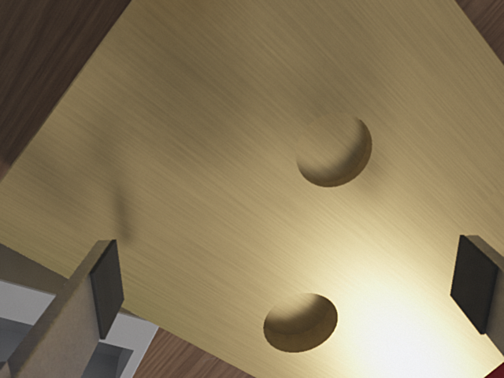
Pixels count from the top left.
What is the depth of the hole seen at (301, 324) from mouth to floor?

Around 1.0 cm

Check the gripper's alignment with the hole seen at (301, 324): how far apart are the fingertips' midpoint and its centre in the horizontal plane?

Around 4.5 cm

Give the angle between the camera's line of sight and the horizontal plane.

Around 64°

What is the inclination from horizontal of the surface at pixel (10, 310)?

Around 0°

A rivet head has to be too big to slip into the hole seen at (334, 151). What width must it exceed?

Around 2.5 cm

